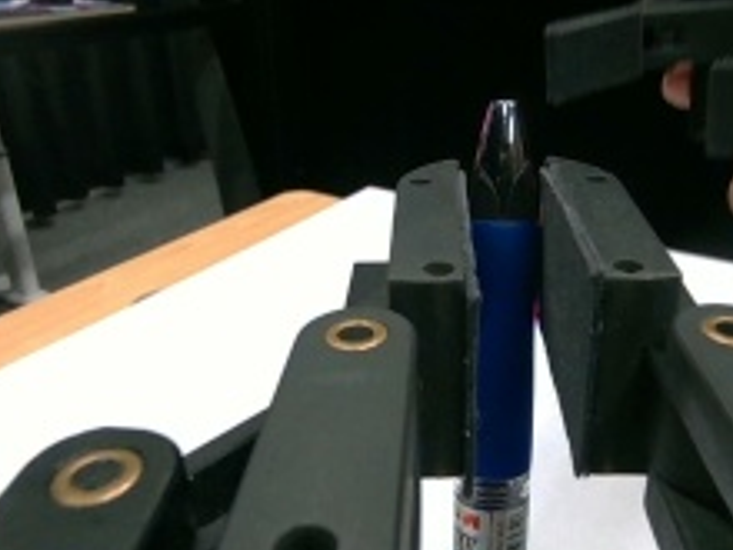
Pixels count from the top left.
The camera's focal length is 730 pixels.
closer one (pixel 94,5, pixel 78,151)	pixel 94,5
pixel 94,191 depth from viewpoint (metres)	2.59
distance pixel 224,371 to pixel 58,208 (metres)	2.27
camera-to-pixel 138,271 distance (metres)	0.60
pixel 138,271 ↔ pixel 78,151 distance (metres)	2.06
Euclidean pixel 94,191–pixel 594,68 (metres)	2.56
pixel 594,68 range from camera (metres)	0.24
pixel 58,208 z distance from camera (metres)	2.50
